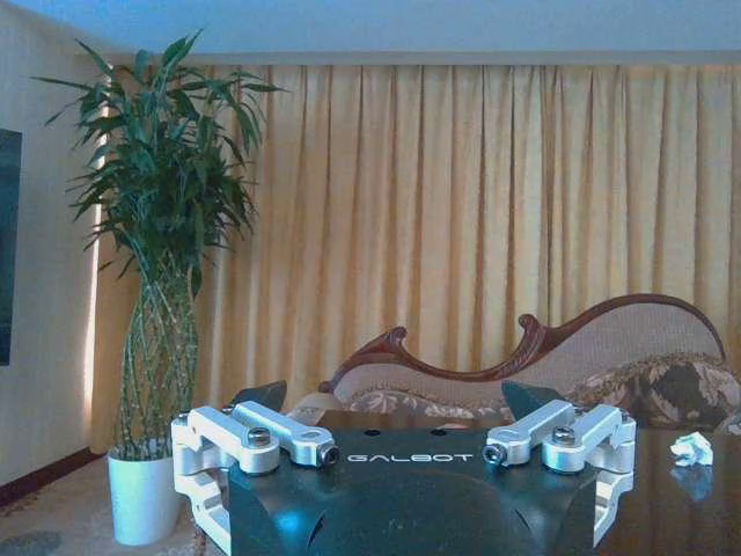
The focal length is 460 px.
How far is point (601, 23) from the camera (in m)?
2.020
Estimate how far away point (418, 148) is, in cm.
255.2
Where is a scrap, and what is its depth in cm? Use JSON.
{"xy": [694, 447], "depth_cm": 62.5}
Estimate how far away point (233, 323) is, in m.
2.594
